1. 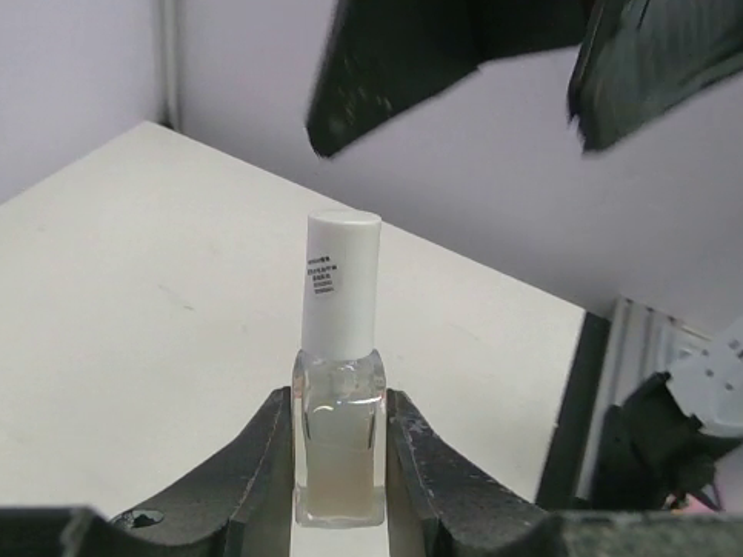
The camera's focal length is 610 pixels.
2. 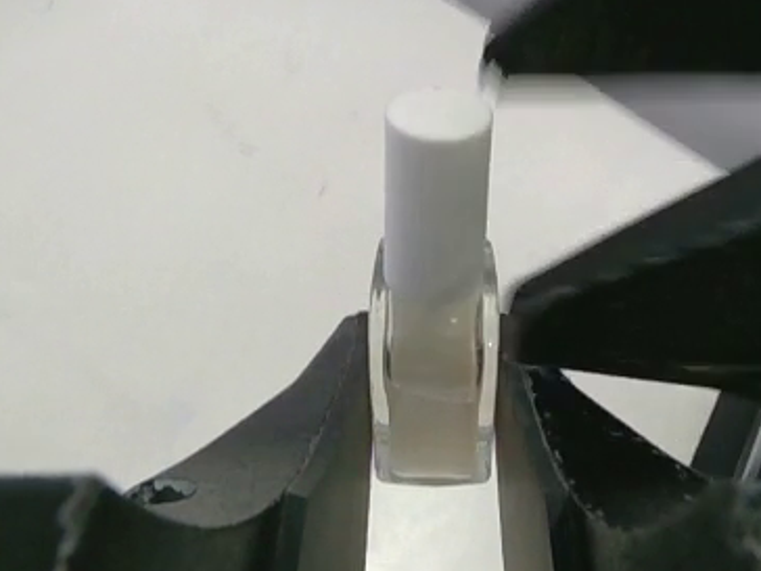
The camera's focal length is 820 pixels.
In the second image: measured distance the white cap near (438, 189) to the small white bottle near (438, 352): 2.7 cm
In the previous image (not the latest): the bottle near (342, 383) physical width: 2.0 cm
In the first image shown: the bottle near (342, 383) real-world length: 7.1 cm
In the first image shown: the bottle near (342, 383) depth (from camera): 12.8 cm
